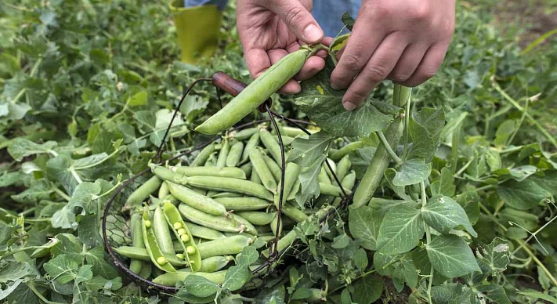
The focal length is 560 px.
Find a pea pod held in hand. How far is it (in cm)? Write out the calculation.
Pixel: (256, 92)
Endpoints: (201, 132), (309, 49)
Span in pixels = √((309 - 201)² + (132 - 49)²) = 136 px
Actual span ≈ 11.0 cm
Depth = focal length × actual span / span in pixels = 560 × 11.0 / 136 = 45.3 cm
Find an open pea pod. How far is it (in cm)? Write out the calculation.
Pixel: (182, 235)
Endpoints: (165, 200), (198, 269)
Span in pixels = √((198 - 165)² + (269 - 200)²) = 76 px
Actual span ≈ 7.3 cm
Depth = focal length × actual span / span in pixels = 560 × 7.3 / 76 = 53.8 cm
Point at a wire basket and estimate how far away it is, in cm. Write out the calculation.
Pixel: (123, 215)
Endpoints: (106, 248), (309, 133)
Span in pixels = √((309 - 106)² + (248 - 133)²) = 233 px
Actual span ≈ 23.6 cm
Depth = focal length × actual span / span in pixels = 560 × 23.6 / 233 = 56.7 cm
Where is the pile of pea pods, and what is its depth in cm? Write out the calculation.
Pixel: (223, 207)
Endpoints: (115, 251), (345, 155)
Span in pixels = √((345 - 115)² + (251 - 155)²) = 249 px
Actual span ≈ 24.9 cm
Depth = focal length × actual span / span in pixels = 560 × 24.9 / 249 = 56.0 cm
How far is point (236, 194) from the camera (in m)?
0.575
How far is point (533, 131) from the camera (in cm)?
74.6
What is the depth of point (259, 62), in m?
0.519
